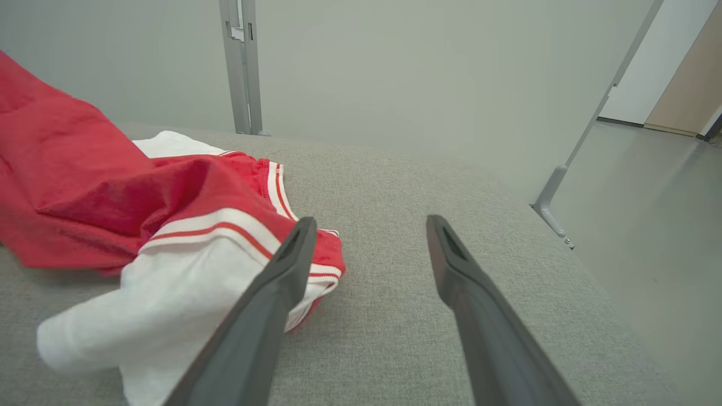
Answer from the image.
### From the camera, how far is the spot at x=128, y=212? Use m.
Approx. 0.193 m

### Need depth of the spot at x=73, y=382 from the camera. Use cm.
Approx. 14.9 cm

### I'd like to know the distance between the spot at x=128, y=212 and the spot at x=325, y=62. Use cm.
Approx. 62.3 cm

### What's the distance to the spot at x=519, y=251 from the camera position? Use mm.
Approx. 303 mm

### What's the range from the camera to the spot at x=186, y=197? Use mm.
Approx. 186 mm

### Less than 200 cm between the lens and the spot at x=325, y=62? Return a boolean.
True

